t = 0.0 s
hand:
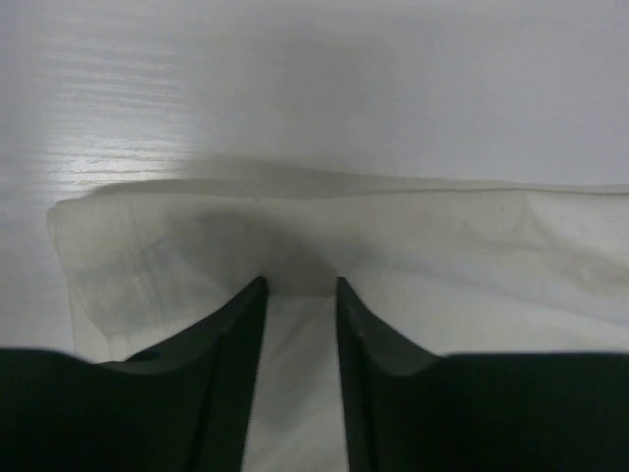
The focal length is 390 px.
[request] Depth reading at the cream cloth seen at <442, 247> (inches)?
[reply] 6.3 inches
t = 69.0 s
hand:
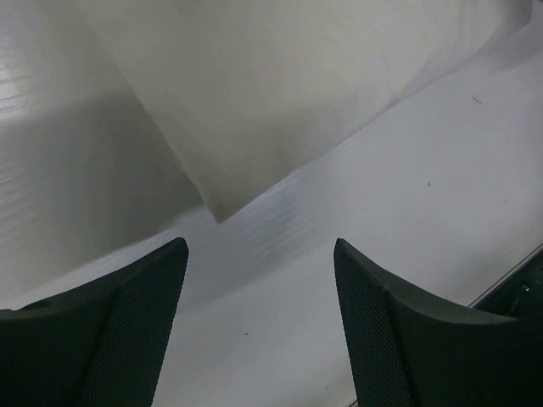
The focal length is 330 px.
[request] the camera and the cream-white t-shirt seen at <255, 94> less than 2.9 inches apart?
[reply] no
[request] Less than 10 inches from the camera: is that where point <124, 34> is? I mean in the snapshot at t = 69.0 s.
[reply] yes
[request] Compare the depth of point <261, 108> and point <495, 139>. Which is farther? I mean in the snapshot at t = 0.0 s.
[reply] point <495, 139>
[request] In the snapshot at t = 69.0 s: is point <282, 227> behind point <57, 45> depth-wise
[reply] yes
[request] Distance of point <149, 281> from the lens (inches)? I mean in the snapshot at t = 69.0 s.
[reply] 4.0 inches
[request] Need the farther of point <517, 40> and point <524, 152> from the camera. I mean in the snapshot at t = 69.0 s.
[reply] point <524, 152>
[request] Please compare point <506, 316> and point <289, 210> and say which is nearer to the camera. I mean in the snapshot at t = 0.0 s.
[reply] point <289, 210>
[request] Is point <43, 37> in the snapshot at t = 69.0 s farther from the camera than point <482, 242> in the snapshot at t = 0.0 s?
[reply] no
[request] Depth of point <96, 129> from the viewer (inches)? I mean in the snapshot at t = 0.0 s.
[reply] 5.0 inches
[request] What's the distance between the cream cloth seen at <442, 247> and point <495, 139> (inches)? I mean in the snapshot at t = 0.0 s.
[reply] 1.9 inches
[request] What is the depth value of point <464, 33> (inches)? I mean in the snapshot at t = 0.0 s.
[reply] 5.6 inches
